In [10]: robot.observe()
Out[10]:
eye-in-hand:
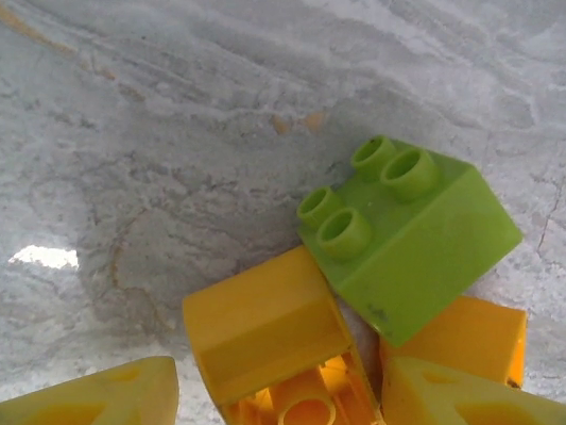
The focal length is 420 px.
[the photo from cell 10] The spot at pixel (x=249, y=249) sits 10.0 cm from the camera.
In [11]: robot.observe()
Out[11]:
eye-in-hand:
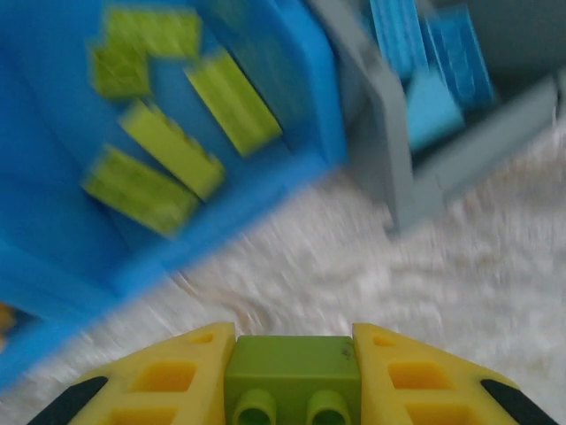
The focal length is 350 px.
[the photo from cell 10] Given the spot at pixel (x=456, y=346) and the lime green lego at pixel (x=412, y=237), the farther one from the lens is the spot at pixel (x=456, y=346).
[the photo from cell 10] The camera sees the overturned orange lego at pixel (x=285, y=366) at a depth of 8.5 cm.
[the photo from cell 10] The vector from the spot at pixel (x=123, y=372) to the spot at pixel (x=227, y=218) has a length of 3.9 cm.
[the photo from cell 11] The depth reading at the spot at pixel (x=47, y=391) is 21.7 cm.
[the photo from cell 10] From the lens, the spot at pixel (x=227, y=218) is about 9.6 cm away.
